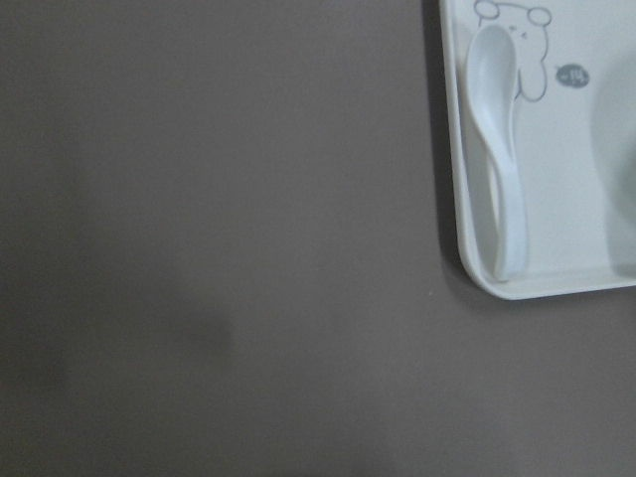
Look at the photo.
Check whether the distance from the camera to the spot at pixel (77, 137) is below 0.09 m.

no

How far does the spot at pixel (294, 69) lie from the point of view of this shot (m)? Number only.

0.244

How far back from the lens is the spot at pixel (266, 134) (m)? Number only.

0.237

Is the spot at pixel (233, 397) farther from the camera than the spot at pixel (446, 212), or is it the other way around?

spot at pixel (446, 212)

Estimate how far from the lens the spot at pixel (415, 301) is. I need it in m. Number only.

0.260

